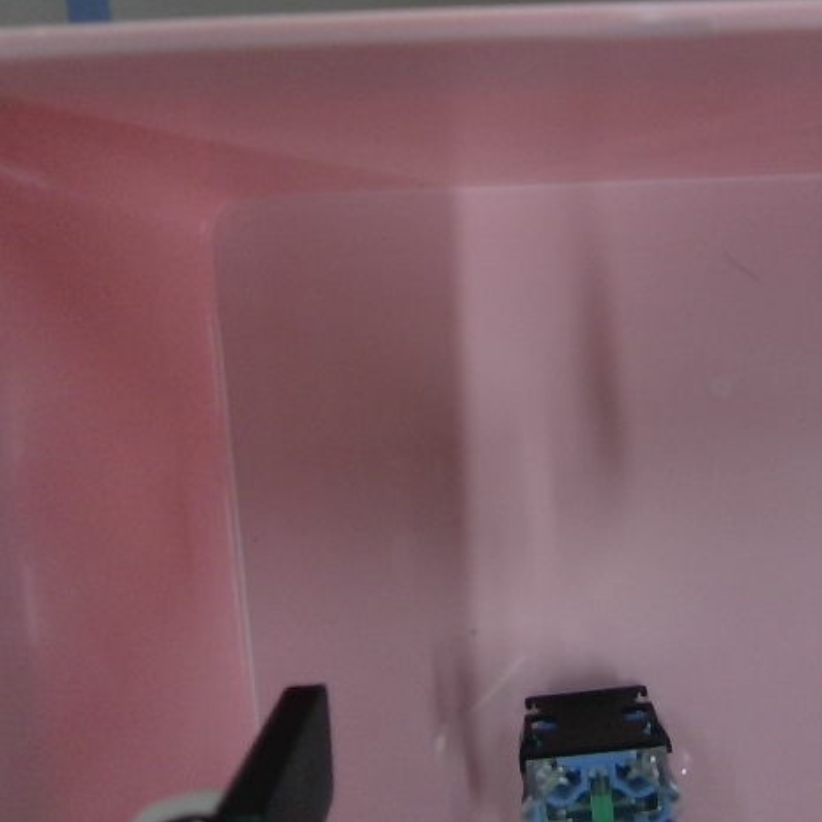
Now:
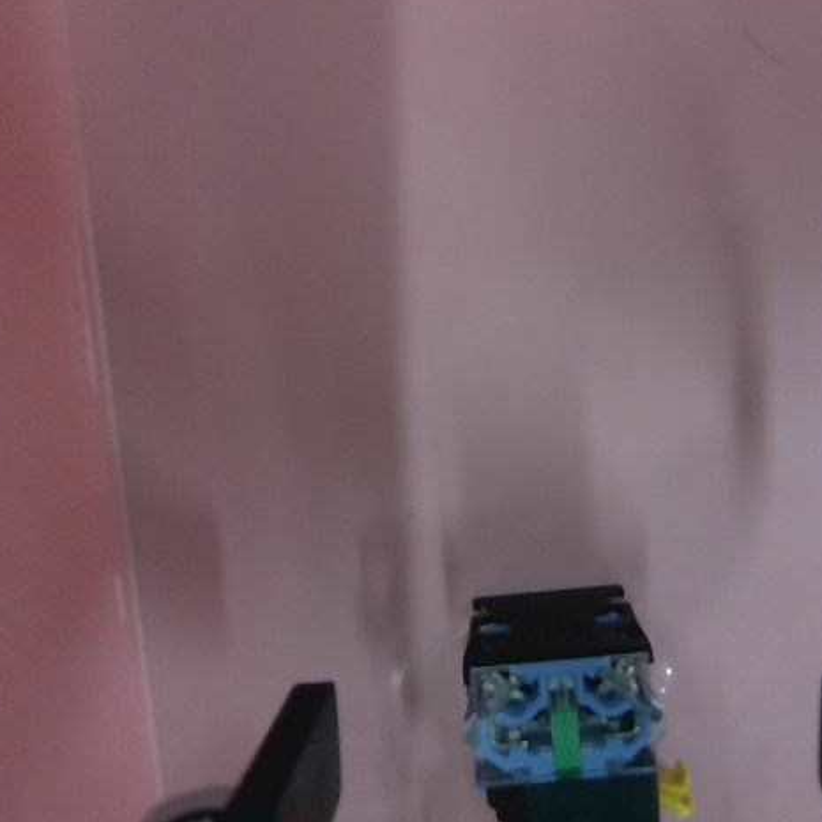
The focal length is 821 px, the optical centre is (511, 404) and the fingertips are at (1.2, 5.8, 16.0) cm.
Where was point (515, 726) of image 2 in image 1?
[562, 806]
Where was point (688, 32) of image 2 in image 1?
[682, 256]
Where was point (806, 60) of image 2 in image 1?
[777, 277]
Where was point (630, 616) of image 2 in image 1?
[652, 714]
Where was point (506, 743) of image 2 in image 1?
[555, 819]
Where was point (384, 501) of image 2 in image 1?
[452, 618]
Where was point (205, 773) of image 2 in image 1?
out of view
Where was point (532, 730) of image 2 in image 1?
[576, 810]
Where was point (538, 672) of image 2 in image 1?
[579, 763]
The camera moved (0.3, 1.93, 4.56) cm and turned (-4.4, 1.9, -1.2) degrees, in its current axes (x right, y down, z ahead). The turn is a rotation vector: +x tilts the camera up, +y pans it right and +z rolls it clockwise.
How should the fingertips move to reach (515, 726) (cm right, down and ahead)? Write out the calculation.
Match in image 1: (562, 806)
Lens distortion: small, but the parallax is too slight for a reliable depth
Estimated depth ≈ 14.9 cm
Right of the camera = (x − centre x) × depth ÷ focal length = (515 − 511) × 14.9 ÷ 821 = 0.1 cm
Down from the camera = (y − centre y) × depth ÷ focal length = (726 − 404) × 14.9 ÷ 821 = 5.8 cm
Offset = (right, down, depth) − fingertips = (0.1, 5.8, 14.9) − (1.2, 5.8, 16.0) = (-1.1, 0.0, -1.1) cm
If I closed now, would that point be between the fingertips? yes
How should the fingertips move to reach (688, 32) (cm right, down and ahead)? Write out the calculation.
Match in image 1: (682, 256)
Lens distortion: small
With the camera's turn undone = (682, 256) rotated by (4.4, -1.9, 1.2) degrees = (660, 194)
Parallax in y = 194 − 32 = 162 px
Pixels from centre = 194 − 404 = -210 px
Depth = (focal length × move down − pixels from centre × move ahead) ÷ parallax = (821 × 1.93 − (-210) × 4.56) ÷ 162 = (1584.53 − (-957.6)) ÷ 162 = 2542.13 ÷ 162 = 15.7 cm
Right of the camera = (x − centre x) × depth ÷ focal length = (688 − 511) × 15.7 ÷ 821 = 3.4 cm
Down from the camera = (y − centre y) × depth ÷ focal length = (32 − 404) × 15.7 ÷ 821 = -7.1 cm
Offset = (right, down, depth) − fingertips = (3.4, -7.1, 15.7) − (1.2, 5.8, 16.0) = (2.2, -12.9, -0.3) cm
If I closed now, would that point be between the fingertips? no
